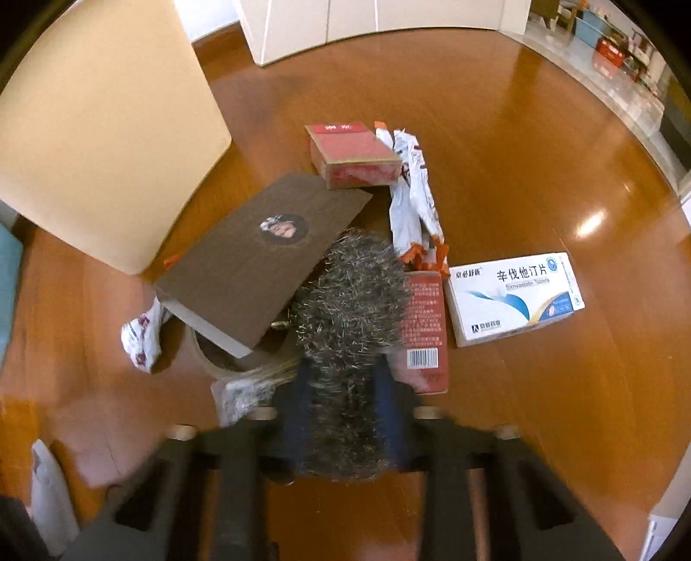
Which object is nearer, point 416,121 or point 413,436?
point 413,436

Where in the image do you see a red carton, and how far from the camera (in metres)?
[426, 328], 0.171 metres

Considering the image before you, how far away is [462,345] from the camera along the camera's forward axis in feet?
0.612

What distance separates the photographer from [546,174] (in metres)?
0.237

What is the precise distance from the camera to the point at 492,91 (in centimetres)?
29.5

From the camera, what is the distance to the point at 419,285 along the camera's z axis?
7.12 inches

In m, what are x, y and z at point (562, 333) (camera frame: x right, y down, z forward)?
(0.204, 0.036, 0.182)

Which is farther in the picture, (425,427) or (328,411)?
(328,411)

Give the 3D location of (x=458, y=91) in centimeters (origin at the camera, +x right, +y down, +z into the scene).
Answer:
(17.9, -31.3, 29.3)

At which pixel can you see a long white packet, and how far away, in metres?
[415, 194], 0.202 metres

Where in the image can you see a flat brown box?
(264,255)

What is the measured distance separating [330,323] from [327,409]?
0.127ft

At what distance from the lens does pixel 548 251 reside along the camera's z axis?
8.17 inches

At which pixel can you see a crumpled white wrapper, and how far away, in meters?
(143, 337), 0.199 meters

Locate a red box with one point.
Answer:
(352, 156)

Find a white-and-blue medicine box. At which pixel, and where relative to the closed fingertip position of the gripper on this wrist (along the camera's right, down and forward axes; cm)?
[514, 298], offset (13.6, -3.3, 5.1)

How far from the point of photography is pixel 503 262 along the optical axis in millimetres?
191

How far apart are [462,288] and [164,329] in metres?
0.268

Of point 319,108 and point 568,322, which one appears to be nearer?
point 568,322

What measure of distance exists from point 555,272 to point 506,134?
0.213 m

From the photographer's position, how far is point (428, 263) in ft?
0.624

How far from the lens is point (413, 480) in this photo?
163 mm
